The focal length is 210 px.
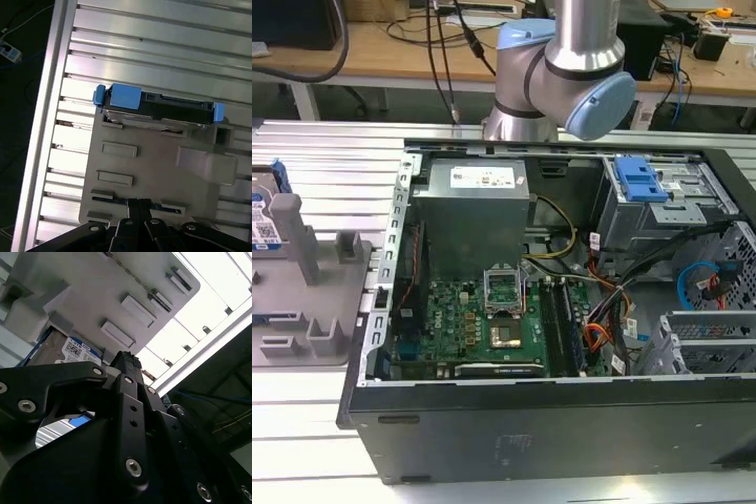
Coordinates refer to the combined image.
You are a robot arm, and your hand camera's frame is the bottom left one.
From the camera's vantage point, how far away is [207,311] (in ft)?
1.049

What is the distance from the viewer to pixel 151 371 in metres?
0.374

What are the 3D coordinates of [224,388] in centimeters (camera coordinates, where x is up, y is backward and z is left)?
(-6.5, -135.9, -62.4)

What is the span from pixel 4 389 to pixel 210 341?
1.103ft

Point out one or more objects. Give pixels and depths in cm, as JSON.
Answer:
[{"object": "holder", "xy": [98, 294], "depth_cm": 29.1}]

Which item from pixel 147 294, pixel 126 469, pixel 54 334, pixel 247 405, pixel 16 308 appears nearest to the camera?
pixel 126 469

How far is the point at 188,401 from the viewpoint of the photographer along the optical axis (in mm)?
1424

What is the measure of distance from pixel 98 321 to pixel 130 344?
0.060 m

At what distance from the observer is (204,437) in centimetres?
10.6

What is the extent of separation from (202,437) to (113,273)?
9.77 inches

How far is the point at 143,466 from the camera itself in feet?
0.215

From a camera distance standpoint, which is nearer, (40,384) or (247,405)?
(40,384)

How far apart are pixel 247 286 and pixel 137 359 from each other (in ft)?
0.781

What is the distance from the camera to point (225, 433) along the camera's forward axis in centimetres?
161.6

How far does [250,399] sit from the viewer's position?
47.49 inches

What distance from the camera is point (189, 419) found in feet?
0.380

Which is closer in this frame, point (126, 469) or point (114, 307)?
point (126, 469)

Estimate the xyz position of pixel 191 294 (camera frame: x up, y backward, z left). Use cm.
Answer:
(11.8, -29.8, -9.3)
